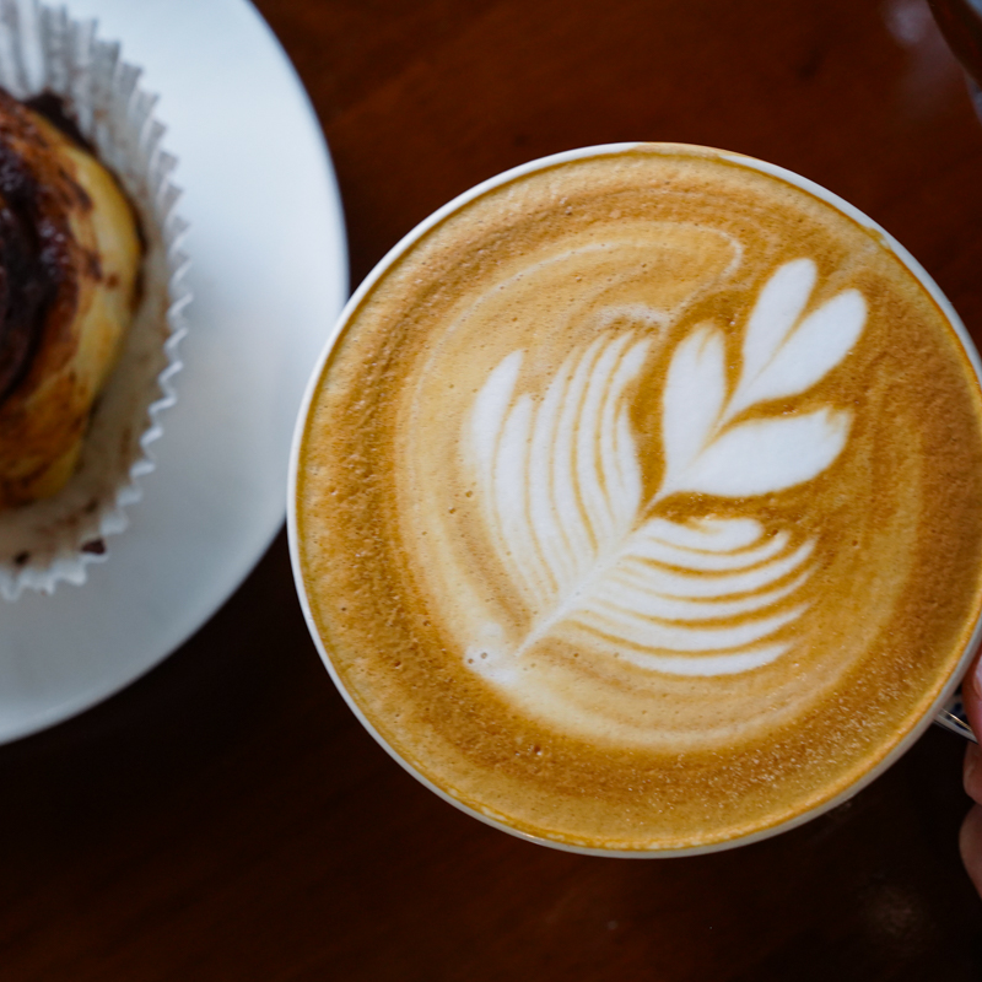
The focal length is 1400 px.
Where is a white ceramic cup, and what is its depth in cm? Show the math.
Pixel: (940, 302)
Endpoints: (328, 349), (981, 626)
Size in pixels = sqrt((981 - 328)**2 + (626 - 349)**2) = 709 px
Physical size ~ 9.8 cm
Depth = focal length * physical size / size in pixels = 1400 * 9.8 / 709 = 19.4 cm
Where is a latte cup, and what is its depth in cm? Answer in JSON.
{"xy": [647, 497], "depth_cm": 19.4}
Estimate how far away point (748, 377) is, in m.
0.193
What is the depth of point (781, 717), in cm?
19.0
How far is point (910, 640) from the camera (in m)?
0.190
